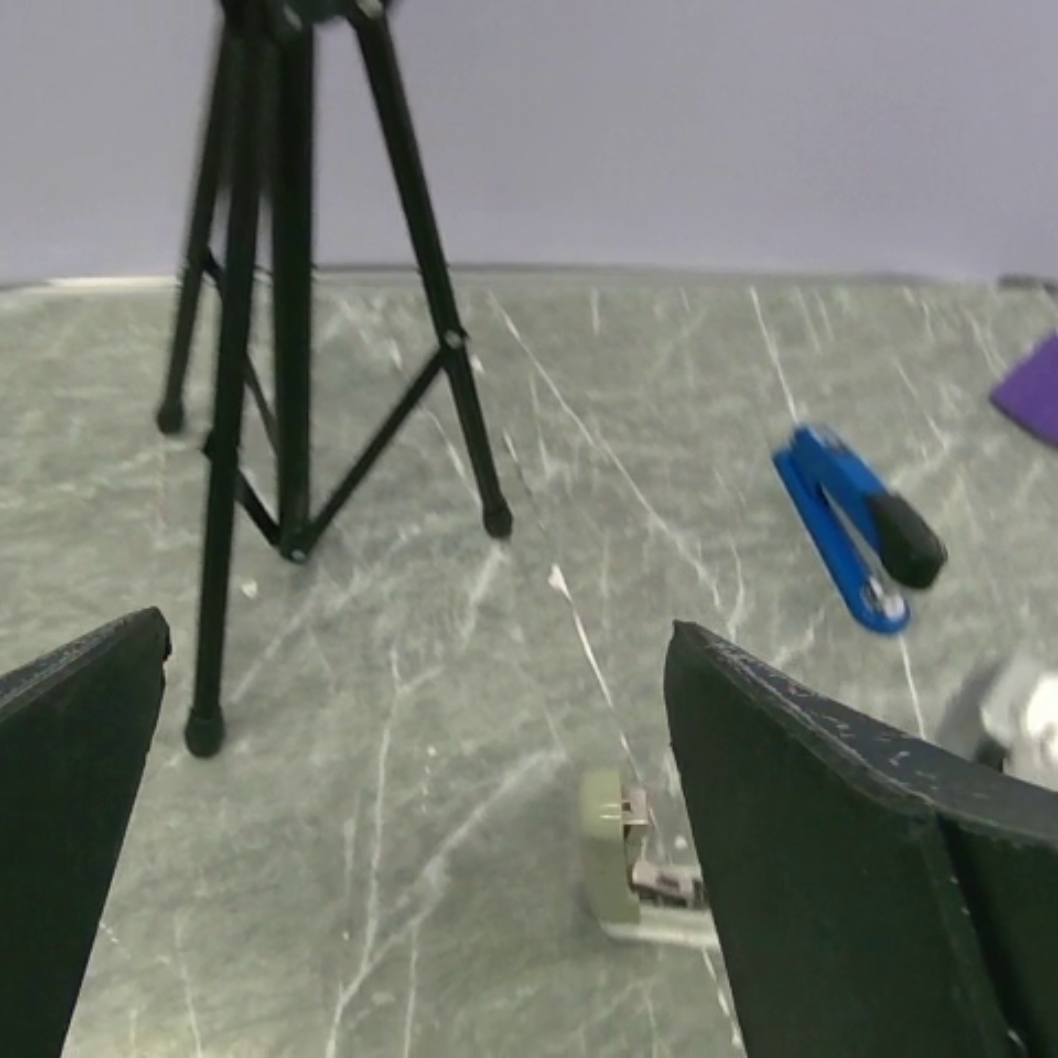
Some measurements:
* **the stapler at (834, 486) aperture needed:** 2.3 inches.
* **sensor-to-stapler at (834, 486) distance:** 21.4 inches.
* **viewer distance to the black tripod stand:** 11.1 inches.
